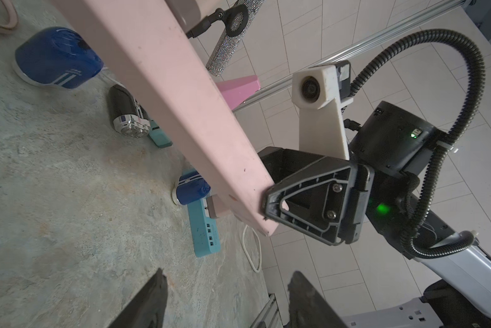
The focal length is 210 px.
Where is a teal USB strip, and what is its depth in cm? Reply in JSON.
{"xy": [207, 238], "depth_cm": 38.5}
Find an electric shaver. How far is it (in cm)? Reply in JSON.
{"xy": [128, 117], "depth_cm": 29.6}
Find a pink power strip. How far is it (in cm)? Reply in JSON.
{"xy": [163, 89], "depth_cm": 9.8}
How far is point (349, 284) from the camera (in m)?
0.721
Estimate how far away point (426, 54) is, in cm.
79.7
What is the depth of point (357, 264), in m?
0.726
